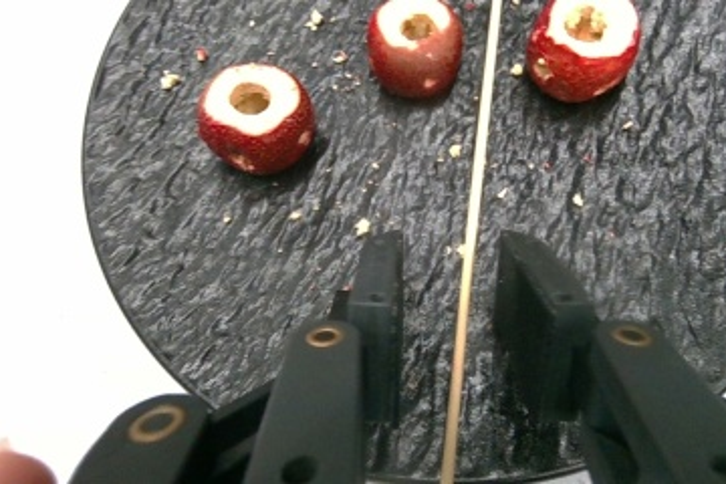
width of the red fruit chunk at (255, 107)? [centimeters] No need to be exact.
3 centimetres, roughly.
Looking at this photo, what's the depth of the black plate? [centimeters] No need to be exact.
I'd estimate 11 centimetres.
